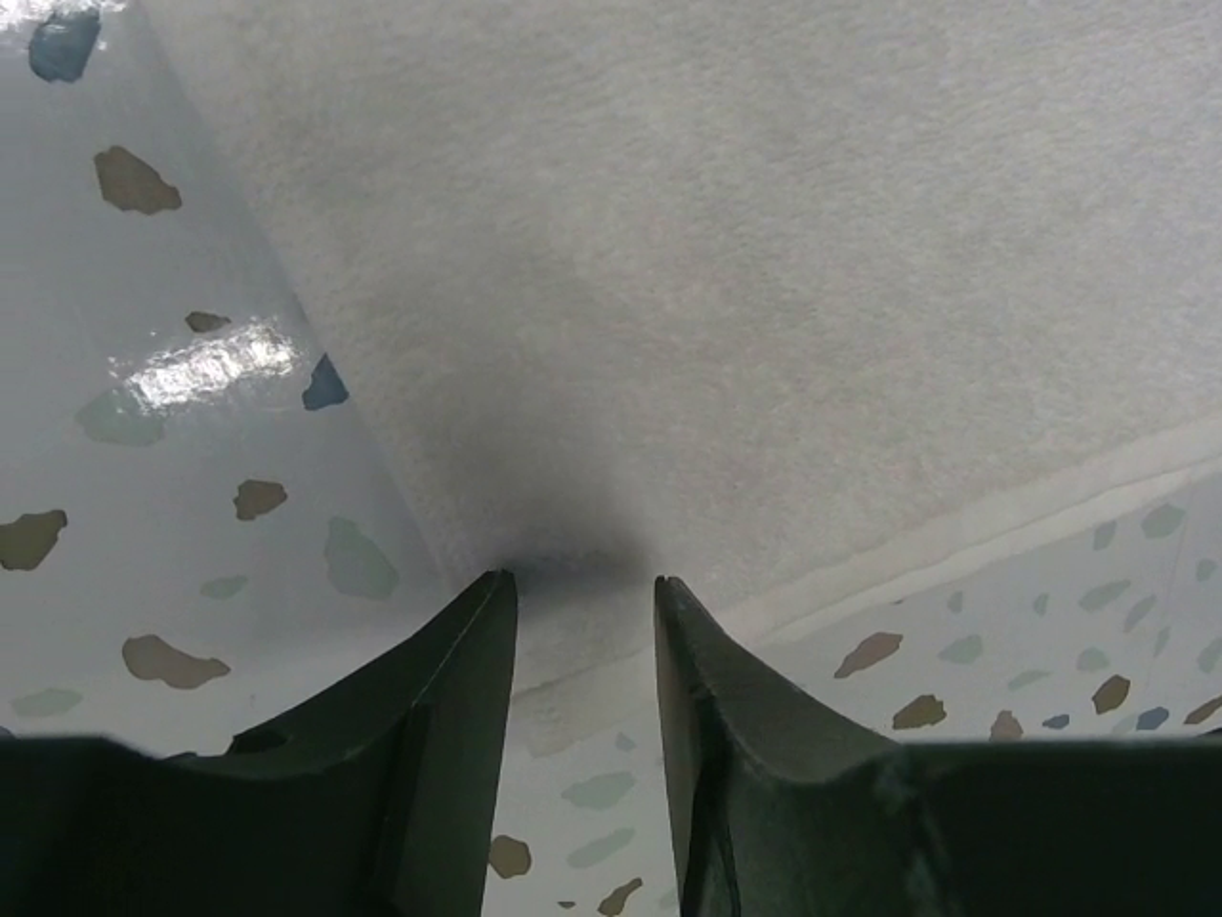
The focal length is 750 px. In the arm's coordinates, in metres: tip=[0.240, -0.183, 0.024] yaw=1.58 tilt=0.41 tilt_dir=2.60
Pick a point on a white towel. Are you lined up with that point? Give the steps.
White towel: at (770, 300)
Spot straight below the gripper: (570, 551)
Error right in the picture ≈ 0.038 m
Error up in the picture ≈ 0.053 m
Picture right, in the arm's axes = (cos(yaw), sin(yaw)) = (cos(1.58), sin(1.58)) = (-0.009, 1.000)
Picture up, in the arm's axes = (-sin(yaw), cos(yaw)) = (-1.000, -0.009)
Move = error right × picture right + error up × picture up = 0.038 × (-0.009, 1.000) + 0.053 × (-1.000, -0.009) = (-0.053, 0.038) m
Goal = tip + move = (0.240, -0.183) + (-0.053, 0.038) = (0.187, -0.145) m
Distance to move = √((-0.053)² + 0.038²) = 0.065 m
Lined up (within 0.02 m)? 0.065 ≥ 0.02, so no
